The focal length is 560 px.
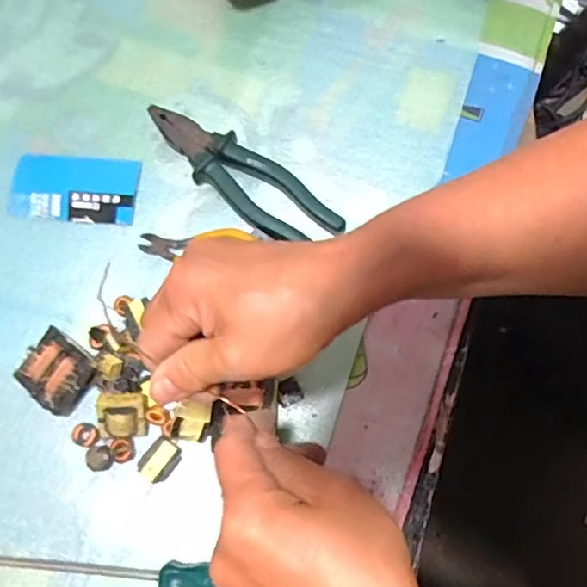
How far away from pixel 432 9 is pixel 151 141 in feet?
0.932

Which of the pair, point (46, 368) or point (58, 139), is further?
point (58, 139)

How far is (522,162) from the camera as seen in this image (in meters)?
0.273

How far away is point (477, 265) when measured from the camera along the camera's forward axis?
264 mm

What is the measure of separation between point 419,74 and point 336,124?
88mm

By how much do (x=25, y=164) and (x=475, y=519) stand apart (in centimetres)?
64.2

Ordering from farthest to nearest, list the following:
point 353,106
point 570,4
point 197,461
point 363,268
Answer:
point 570,4 → point 353,106 → point 197,461 → point 363,268

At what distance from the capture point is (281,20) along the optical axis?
1.702ft

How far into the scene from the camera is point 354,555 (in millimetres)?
227

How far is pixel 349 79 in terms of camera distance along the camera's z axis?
507mm

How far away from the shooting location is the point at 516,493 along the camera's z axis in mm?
706

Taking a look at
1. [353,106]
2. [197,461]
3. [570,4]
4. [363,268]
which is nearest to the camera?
[363,268]

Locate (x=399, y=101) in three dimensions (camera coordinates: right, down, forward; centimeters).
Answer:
(9.4, -17.0, 49.8)

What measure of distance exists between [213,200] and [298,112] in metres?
0.111

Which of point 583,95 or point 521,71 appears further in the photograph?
point 583,95

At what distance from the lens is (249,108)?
0.503 m

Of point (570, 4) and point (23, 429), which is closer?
point (23, 429)

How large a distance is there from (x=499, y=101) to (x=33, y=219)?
42.3cm

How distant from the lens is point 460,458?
2.358 ft

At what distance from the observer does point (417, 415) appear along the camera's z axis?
448 mm

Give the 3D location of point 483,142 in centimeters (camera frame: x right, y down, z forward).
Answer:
(16.8, -13.4, 49.9)

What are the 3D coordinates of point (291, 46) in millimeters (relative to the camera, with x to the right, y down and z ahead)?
(-2, -225, 513)

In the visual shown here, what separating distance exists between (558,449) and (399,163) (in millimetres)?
449
